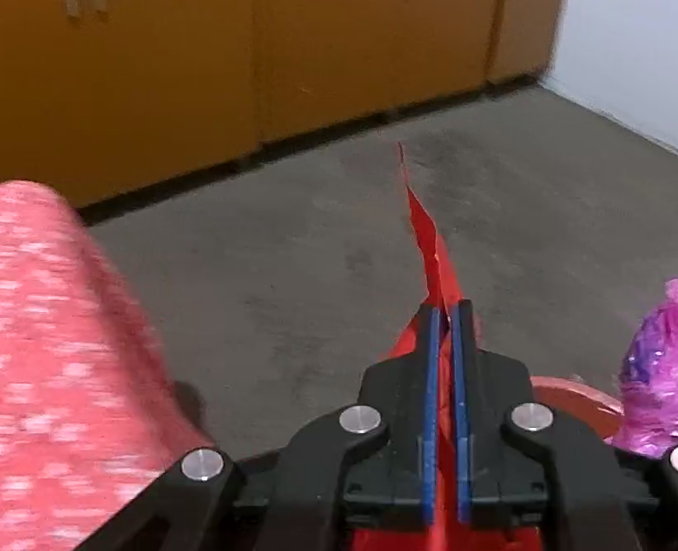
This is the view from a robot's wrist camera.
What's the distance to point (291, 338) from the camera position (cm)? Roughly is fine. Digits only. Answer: 90
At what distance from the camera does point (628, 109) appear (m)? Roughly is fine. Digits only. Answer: 1.45
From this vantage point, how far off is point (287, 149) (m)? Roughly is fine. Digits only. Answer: 1.36
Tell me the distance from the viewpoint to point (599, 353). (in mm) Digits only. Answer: 837
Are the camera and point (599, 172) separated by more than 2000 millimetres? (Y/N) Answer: N
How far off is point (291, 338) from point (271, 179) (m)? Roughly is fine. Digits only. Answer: 0.50
